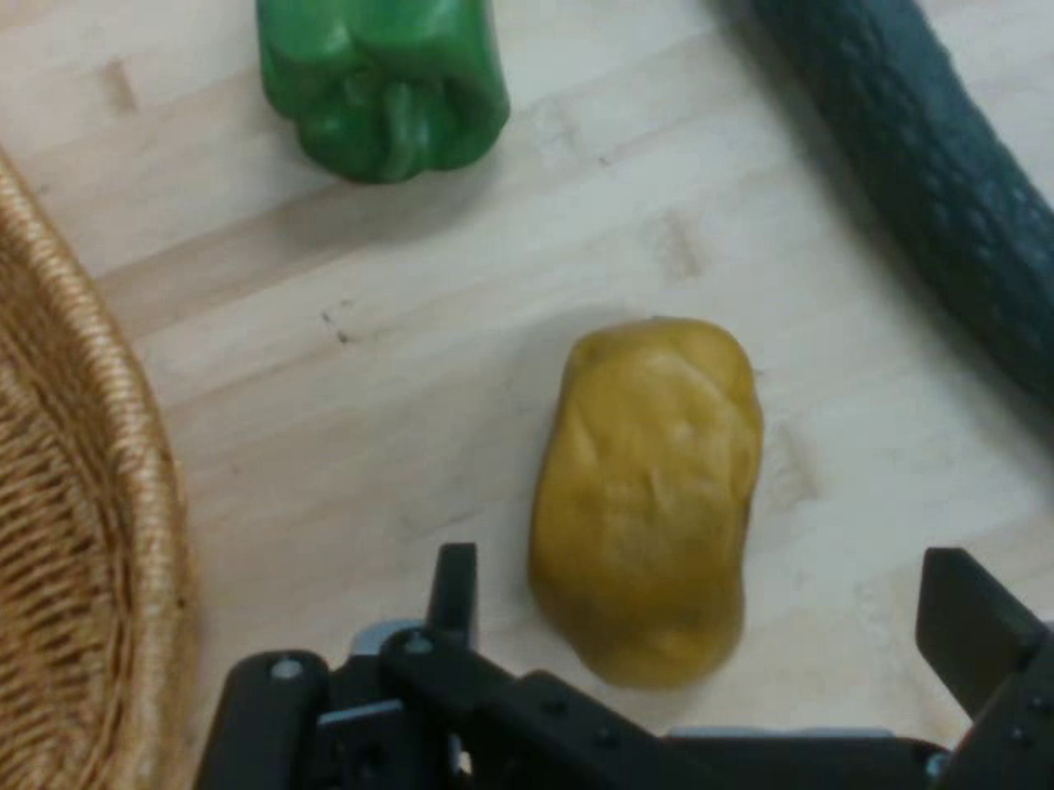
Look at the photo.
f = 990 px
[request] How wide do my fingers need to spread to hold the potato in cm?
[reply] Roughly 4.9 cm
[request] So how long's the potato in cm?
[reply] Roughly 8.9 cm
